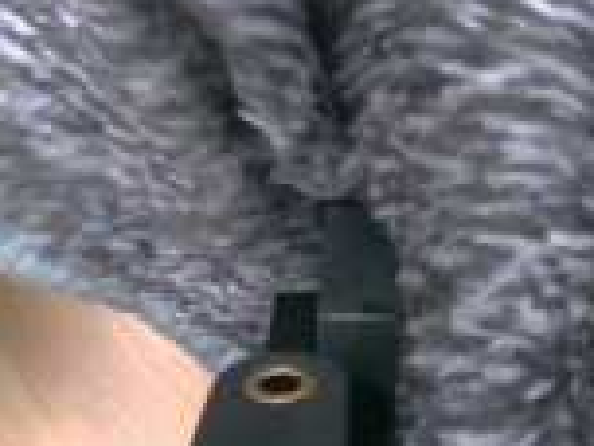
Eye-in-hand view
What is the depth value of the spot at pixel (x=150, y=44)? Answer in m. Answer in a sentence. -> I'd say 0.087 meters.
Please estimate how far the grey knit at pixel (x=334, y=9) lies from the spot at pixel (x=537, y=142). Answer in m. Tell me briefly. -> Estimated: 0.026 meters.
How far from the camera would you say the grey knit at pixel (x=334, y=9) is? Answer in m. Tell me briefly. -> Close to 0.083 meters.
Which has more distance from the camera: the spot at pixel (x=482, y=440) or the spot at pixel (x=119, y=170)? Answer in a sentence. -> It's the spot at pixel (x=119, y=170).
